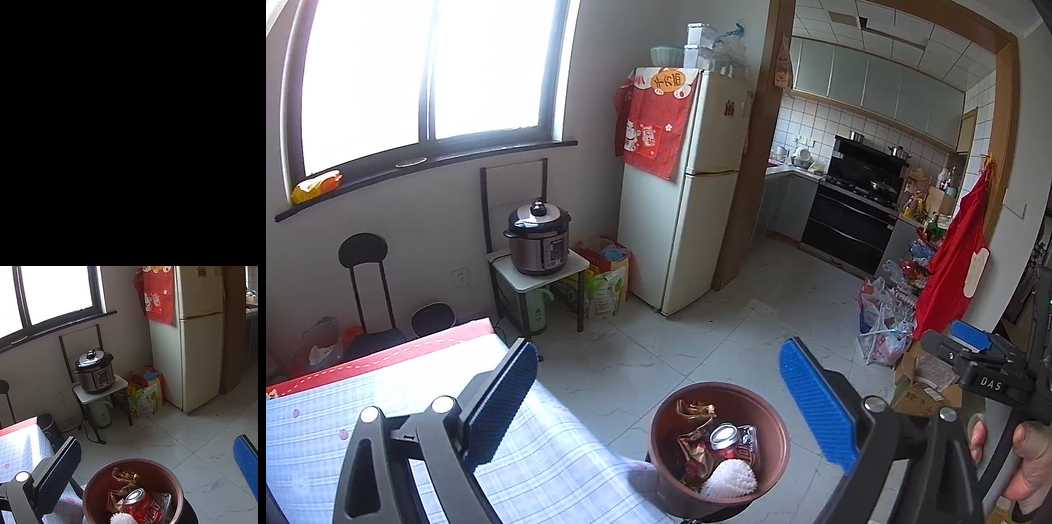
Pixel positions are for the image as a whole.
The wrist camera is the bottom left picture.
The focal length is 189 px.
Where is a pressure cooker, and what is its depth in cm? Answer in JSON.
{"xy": [96, 372], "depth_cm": 125.0}
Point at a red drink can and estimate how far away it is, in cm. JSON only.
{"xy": [142, 507], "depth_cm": 40.0}
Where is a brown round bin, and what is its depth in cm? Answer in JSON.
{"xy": [96, 504], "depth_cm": 42.8}
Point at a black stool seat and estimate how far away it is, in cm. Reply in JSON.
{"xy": [186, 519], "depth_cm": 53.8}
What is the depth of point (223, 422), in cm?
155.7
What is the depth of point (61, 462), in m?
0.087
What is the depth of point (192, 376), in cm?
153.4
